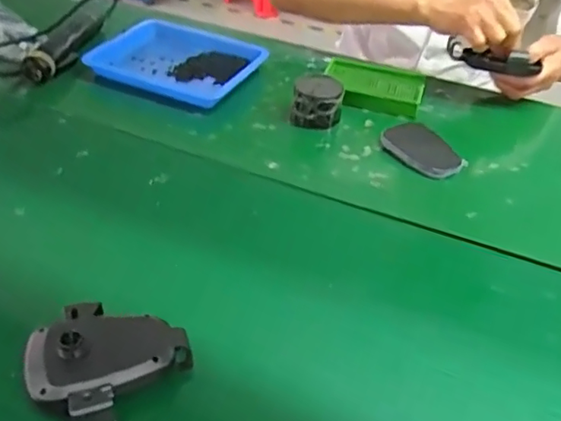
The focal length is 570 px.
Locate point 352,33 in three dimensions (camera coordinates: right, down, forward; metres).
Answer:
(0.136, -0.336, 1.090)

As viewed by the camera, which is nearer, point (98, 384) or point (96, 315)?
point (98, 384)

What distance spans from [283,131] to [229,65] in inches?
7.01

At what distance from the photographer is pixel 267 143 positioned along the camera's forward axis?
70.7 cm

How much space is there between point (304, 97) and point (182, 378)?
38.9 cm

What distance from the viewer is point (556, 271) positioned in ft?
1.798

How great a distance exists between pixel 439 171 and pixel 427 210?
73mm

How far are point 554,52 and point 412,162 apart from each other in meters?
0.290

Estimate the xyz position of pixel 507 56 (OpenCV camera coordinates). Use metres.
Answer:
(0.299, -0.203, 0.755)

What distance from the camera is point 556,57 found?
2.560ft

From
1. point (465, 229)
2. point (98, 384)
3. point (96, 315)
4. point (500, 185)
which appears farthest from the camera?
point (500, 185)

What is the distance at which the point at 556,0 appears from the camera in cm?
95.7

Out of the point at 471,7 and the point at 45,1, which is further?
the point at 45,1

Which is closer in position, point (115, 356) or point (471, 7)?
point (115, 356)

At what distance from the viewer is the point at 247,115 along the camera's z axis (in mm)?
751

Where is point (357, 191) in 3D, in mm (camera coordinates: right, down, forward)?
(86, -22, 638)

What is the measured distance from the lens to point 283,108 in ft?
2.525

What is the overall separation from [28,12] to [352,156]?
0.668 m

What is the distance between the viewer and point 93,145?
0.647 metres

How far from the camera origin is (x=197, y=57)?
863mm

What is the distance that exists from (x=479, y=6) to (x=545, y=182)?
9.42 inches

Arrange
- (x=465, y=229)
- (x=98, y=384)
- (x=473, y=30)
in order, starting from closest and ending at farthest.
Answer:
(x=98, y=384), (x=465, y=229), (x=473, y=30)

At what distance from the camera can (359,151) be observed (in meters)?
0.695
